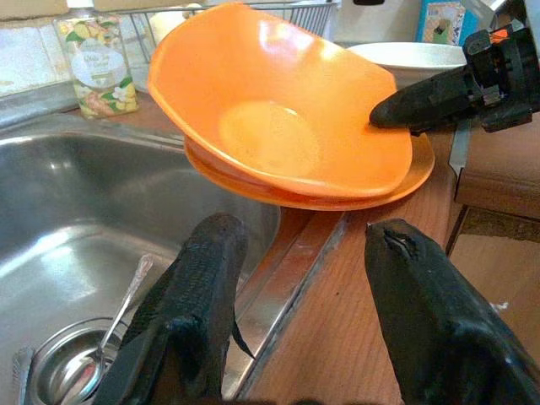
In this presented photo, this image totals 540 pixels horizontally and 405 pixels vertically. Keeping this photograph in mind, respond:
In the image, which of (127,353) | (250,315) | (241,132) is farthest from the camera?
(241,132)

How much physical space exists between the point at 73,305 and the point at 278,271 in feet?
1.034

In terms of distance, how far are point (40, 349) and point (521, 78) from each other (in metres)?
0.471

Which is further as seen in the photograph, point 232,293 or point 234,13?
point 234,13

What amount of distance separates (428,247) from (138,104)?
49.4 cm

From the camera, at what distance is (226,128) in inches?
10.51

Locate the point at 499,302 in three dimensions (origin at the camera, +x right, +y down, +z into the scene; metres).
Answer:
(0.259, 0.113, 0.388)

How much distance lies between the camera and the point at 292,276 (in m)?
0.193

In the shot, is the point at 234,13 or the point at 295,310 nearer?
the point at 295,310

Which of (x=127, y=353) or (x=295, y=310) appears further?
(x=295, y=310)

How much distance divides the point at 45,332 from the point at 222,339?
1.279ft

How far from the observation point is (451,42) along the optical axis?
0.622 metres

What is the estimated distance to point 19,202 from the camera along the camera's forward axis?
1.342 feet

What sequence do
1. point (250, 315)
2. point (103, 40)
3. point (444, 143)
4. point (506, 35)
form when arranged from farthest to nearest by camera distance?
point (103, 40) → point (444, 143) → point (506, 35) → point (250, 315)

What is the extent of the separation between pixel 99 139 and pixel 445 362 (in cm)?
42.2

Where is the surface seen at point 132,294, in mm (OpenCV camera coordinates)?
(-167, 108, 407)

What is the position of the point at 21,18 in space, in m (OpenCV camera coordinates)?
(-0.343, -0.252, 0.463)

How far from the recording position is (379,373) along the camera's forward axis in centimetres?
14.4

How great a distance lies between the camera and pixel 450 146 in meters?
0.354

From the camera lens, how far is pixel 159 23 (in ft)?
1.731

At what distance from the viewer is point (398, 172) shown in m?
0.225

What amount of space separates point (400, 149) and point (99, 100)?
0.391 meters

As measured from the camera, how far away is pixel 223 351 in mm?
72
